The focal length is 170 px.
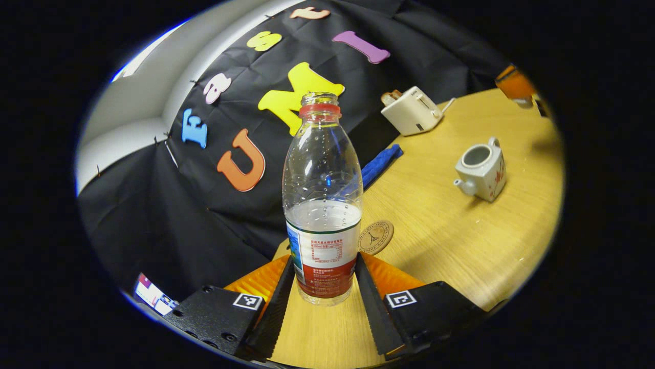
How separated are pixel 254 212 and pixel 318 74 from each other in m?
0.806

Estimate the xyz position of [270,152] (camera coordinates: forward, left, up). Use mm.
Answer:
(669, 246, 177)

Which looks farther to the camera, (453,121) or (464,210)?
(453,121)

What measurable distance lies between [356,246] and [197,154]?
3.207ft

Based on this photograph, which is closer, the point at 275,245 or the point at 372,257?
the point at 372,257

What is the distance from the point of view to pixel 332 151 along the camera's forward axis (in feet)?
0.322

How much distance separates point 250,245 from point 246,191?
34.4 centimetres

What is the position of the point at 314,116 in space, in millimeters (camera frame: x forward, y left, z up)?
(101, 8, 55)

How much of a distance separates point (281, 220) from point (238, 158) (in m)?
0.400

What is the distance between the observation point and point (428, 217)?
0.769 ft

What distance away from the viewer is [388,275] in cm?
9.5

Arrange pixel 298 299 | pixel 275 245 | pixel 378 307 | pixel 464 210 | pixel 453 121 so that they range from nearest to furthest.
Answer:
1. pixel 378 307
2. pixel 464 210
3. pixel 298 299
4. pixel 453 121
5. pixel 275 245

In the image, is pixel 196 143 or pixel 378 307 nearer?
pixel 378 307

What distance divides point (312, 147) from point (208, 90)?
1049mm

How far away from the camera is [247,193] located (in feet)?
2.402

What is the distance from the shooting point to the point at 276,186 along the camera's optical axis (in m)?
0.710

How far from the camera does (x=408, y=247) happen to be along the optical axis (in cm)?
21.8

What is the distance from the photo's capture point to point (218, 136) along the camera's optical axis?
2.215 ft

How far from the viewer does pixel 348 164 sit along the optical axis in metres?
0.101

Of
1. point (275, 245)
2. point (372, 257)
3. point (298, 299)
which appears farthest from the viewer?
point (275, 245)

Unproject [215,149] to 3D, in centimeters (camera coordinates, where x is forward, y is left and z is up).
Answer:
(68.9, 57.9, 22.6)

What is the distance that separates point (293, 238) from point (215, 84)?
1075 millimetres

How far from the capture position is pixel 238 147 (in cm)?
68.5
